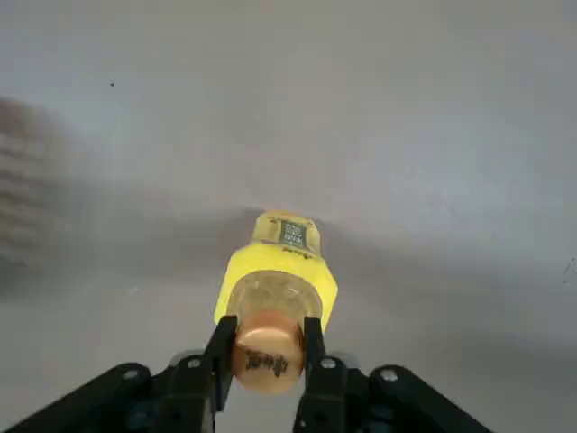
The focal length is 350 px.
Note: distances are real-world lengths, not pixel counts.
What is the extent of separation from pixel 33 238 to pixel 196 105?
0.23 meters

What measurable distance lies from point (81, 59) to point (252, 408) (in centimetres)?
43.3

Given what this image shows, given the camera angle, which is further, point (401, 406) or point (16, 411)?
point (16, 411)

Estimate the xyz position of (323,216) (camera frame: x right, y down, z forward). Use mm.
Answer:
(37, -6, 396)

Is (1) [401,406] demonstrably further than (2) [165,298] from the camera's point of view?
No

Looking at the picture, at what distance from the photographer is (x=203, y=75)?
0.37 metres

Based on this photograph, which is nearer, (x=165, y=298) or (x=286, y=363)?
(x=286, y=363)

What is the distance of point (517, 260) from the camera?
41.5 centimetres

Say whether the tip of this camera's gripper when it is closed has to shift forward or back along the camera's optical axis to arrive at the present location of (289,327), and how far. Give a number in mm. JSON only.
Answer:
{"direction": "back", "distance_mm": 22}

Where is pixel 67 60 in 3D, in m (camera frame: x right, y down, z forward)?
(-0.234, -0.169, 0.364)

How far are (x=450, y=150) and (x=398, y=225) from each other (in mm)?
104

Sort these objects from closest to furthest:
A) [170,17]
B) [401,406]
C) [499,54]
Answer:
1. [401,406]
2. [170,17]
3. [499,54]

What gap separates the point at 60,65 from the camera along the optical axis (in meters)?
0.36

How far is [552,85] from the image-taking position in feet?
1.30

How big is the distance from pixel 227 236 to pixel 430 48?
0.31 meters

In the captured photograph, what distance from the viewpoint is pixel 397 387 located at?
0.10 meters

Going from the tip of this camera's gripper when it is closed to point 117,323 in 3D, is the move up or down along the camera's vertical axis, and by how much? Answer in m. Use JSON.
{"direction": "down", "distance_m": 0.065}

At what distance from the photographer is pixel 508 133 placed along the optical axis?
0.40m

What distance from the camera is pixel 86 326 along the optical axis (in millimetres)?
392

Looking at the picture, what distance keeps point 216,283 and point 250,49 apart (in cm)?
26.0

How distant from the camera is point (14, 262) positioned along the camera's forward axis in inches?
15.02

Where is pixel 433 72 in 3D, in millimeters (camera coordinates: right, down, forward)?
(160, -166, 388)

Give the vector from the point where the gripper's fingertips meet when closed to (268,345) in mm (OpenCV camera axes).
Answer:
(0, -5, -26)

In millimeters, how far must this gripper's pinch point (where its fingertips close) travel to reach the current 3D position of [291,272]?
33

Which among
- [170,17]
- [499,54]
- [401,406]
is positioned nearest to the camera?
[401,406]

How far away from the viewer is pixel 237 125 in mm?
381

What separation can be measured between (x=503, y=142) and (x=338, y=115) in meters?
0.20
